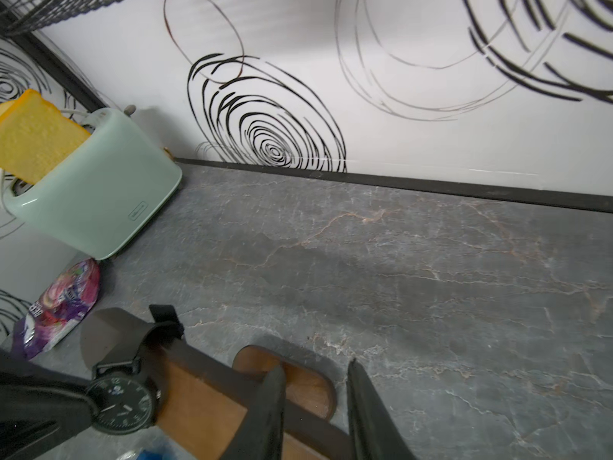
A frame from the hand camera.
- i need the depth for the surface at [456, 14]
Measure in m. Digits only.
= 0.230
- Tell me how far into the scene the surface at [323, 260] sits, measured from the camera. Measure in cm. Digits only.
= 35.8
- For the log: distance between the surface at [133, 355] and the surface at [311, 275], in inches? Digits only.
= 8.7
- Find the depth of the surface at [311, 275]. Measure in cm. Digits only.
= 35.2
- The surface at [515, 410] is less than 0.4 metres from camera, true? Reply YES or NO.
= YES
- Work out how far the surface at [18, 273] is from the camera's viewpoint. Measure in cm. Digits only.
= 56.2
